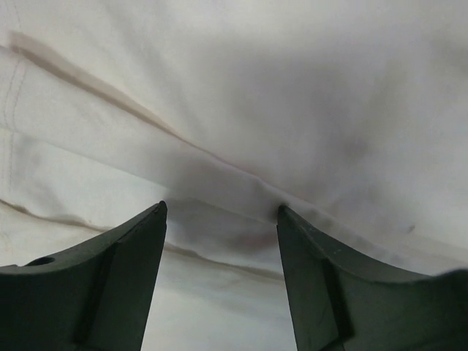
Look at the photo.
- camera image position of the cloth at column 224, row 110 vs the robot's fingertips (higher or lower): higher
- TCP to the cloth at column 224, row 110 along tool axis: 2.8 cm
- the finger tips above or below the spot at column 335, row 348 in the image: above
